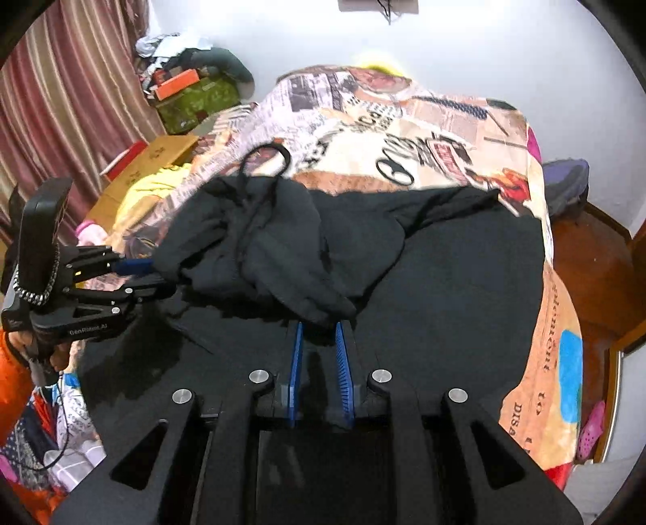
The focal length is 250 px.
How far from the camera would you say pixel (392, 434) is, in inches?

Approx. 2.1 in

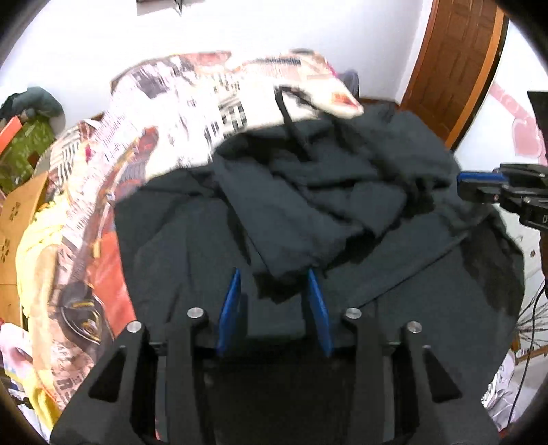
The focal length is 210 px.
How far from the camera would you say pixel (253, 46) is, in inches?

Approx. 40.1 in

